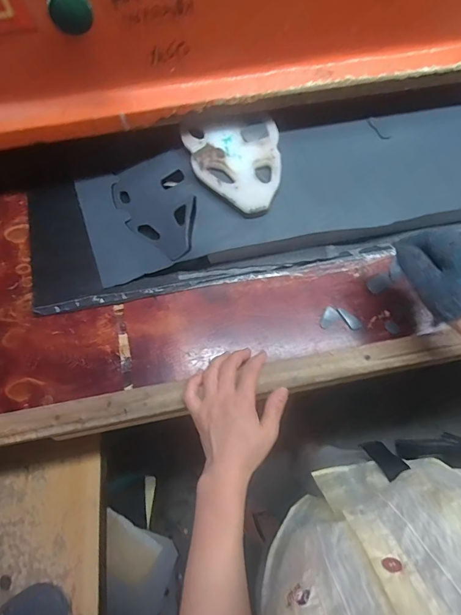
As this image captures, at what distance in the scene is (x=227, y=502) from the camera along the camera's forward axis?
380 mm

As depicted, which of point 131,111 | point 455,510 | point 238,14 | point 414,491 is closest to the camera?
point 455,510

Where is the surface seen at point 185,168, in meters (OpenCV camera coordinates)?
(-0.059, -0.182, 0.506)

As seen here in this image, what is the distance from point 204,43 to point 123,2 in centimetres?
8.7

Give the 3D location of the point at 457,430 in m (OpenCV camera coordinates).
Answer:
(0.721, 0.392, 1.232)

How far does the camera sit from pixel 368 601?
228 millimetres

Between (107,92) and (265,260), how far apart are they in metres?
0.26

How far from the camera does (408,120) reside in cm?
53.1

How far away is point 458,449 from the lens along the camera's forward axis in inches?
47.72

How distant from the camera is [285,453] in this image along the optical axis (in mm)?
1265

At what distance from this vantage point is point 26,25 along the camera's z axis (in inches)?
14.13

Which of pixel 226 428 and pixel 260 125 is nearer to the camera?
pixel 226 428

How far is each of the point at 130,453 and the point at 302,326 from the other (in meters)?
0.72

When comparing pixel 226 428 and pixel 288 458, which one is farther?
pixel 288 458

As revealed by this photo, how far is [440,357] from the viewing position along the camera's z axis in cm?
45.3

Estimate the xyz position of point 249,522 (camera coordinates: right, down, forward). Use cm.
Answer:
(5.6, 65.1, 117.3)

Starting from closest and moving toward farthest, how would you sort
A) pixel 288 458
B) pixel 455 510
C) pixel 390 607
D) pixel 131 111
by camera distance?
pixel 390 607, pixel 455 510, pixel 131 111, pixel 288 458

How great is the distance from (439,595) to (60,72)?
1.725 ft

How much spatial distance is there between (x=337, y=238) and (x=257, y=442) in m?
0.28

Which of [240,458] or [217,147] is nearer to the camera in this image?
[240,458]

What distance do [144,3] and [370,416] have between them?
49.43 inches

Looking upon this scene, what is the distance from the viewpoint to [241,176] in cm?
47.5

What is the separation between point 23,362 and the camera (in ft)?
1.58
